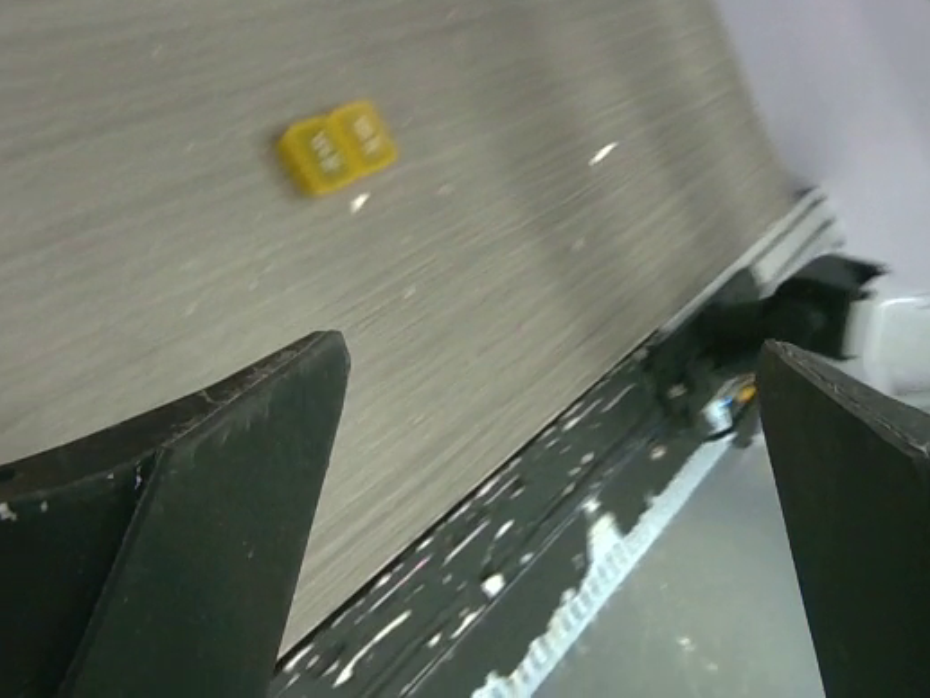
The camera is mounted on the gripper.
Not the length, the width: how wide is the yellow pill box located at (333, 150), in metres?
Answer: 0.040 m
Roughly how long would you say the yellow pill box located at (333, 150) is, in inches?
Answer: 2.4 in
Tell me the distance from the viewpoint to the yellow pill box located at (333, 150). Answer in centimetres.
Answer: 39.5 cm
